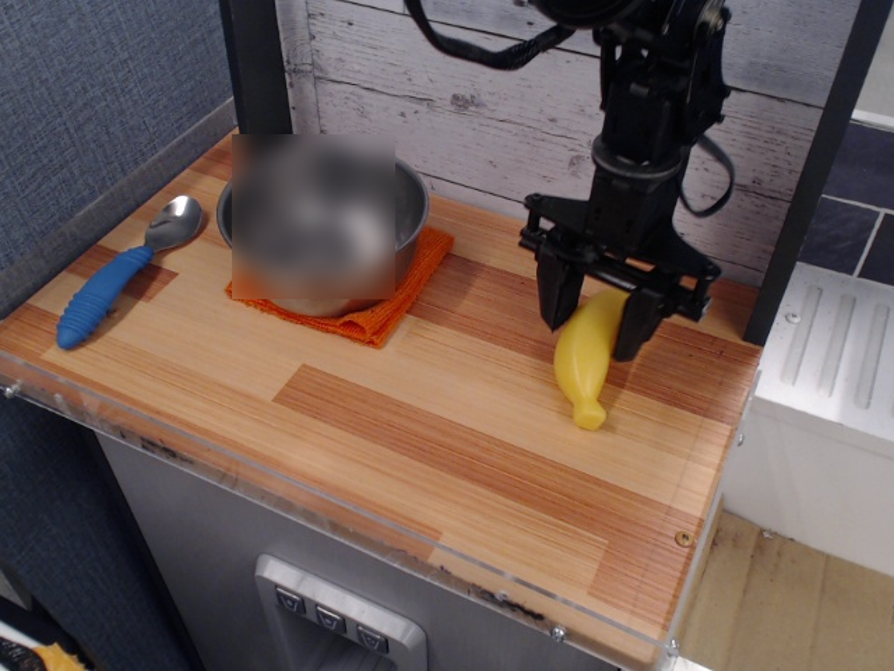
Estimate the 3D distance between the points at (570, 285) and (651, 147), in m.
0.10
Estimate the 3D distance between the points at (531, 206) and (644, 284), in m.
0.07
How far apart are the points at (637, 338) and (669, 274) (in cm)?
3.6
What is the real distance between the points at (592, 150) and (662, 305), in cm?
8.3
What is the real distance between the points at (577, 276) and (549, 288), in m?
0.02
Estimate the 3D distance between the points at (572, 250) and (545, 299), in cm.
3.1
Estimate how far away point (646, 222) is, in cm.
39.2
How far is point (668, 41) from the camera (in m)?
0.31
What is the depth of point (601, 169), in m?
0.38
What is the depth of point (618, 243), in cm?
40.1
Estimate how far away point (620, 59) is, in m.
0.37
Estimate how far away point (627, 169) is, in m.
0.37
